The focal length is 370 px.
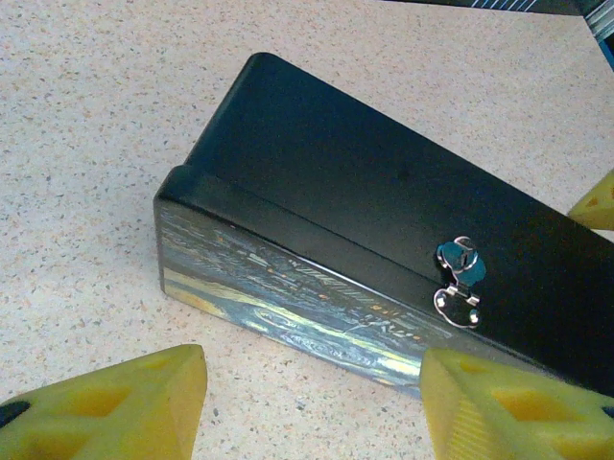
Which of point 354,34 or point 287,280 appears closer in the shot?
point 287,280

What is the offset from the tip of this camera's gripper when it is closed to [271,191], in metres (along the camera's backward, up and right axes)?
(-0.049, 0.049, -0.015)

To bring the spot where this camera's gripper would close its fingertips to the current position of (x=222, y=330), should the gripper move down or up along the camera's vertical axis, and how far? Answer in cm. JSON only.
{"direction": "down", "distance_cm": 4.3}

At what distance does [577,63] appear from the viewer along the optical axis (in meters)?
0.58

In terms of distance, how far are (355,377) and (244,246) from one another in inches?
8.32

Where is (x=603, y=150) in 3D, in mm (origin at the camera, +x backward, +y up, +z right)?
(-524, 112, 422)

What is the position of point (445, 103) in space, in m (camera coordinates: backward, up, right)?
(-0.450, 0.152, 0.168)

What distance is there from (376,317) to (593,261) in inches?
4.68

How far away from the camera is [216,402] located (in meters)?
0.27

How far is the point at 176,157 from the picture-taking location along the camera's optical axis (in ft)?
1.05

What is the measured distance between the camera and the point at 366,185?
0.513 ft

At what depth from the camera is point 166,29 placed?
0.36 m

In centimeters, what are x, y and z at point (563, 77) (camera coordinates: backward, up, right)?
(-55.2, 22.8, 38.4)

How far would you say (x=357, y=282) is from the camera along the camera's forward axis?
0.461ft

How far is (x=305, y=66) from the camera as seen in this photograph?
398mm

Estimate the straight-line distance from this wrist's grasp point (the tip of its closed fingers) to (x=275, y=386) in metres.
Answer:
0.21

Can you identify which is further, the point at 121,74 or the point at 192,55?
the point at 192,55

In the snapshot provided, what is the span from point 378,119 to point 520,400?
13.1 centimetres

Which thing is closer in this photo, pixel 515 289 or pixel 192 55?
pixel 515 289

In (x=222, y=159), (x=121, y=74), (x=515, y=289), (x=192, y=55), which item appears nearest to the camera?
(x=222, y=159)

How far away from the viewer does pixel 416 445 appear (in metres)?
0.31

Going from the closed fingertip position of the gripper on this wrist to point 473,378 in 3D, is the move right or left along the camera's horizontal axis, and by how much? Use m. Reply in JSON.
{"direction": "right", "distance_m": 0.031}

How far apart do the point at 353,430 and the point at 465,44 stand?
0.49 meters

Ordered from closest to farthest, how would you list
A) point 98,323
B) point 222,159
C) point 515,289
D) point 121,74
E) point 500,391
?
point 500,391 < point 222,159 < point 515,289 < point 98,323 < point 121,74

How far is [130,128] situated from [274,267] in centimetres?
23.6

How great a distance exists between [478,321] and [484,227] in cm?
4.4

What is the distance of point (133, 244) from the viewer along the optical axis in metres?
0.29
